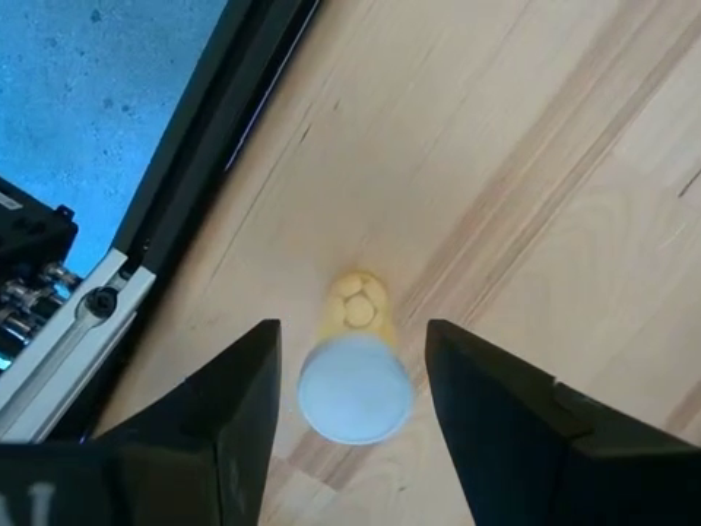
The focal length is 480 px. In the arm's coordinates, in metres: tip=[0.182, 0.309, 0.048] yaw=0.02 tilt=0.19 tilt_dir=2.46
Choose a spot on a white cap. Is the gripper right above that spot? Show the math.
White cap: pixel (354, 386)
Where the gripper would land: (359, 343)
Error right in the image ~ 0.000 m
Error up in the image ~ -0.009 m
Image right, in the arm's axes = (cos(yaw), sin(yaw)) = (cos(0.02), sin(0.02)) = (1.000, 0.020)
Image up, in the arm's axes = (-sin(yaw), cos(yaw)) = (-0.020, 1.000)
Move = error right * image right + error up * image up = 0.000 * (1.000, 0.020) + (-0.009) * (-0.020, 1.000) = (0.000, -0.009) m
Target = tip + move = (0.182, 0.309) + (0.000, -0.009) = (0.182, 0.300) m
Distance to move = sqrt(0.000**2 + (-0.009)**2) = 0.009 m
Lined up (within 0.02 m)? 0.009 < 0.02, so yes
